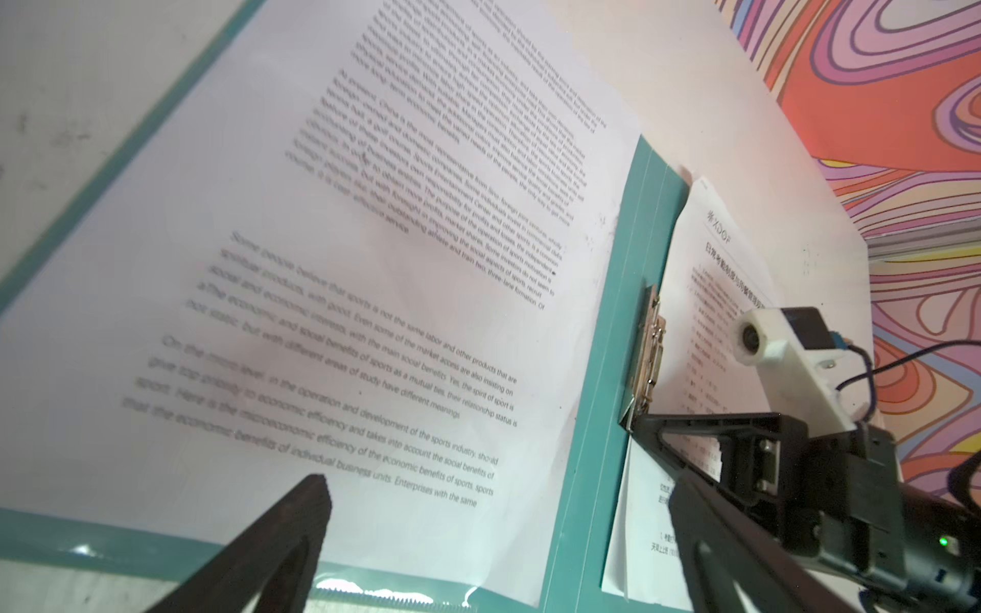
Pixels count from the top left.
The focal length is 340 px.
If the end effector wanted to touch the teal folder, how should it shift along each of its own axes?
4.4cm to the right, 12.6cm down, 4.1cm forward
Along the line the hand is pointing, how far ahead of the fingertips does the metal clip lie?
14.3cm
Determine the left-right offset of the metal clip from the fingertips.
11.3cm to the right
